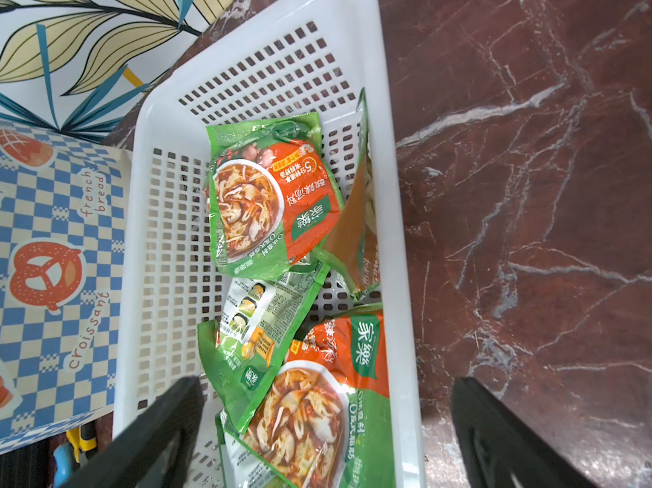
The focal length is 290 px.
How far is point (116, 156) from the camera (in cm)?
33.3
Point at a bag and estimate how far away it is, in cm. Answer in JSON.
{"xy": [276, 203], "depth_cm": 26.2}
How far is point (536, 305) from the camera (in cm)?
19.8
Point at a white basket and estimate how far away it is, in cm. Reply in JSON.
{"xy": [295, 63], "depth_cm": 24.6}
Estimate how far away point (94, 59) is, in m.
0.480
